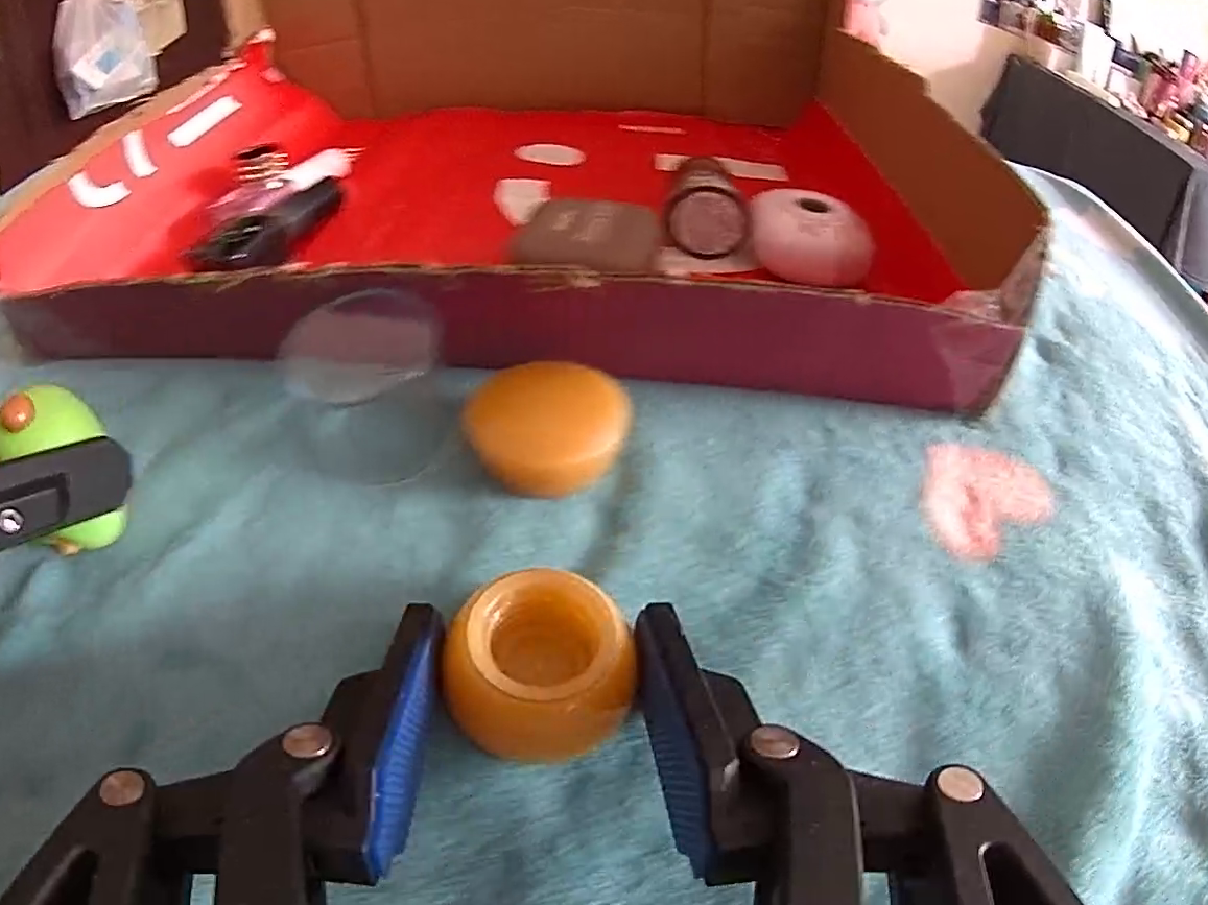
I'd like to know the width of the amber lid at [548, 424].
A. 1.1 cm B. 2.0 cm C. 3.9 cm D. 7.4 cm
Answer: C
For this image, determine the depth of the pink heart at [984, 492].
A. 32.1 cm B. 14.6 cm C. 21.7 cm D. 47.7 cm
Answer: B
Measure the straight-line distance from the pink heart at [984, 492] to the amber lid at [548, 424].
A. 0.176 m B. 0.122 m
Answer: B
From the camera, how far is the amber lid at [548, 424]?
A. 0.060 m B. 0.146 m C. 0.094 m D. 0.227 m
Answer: B
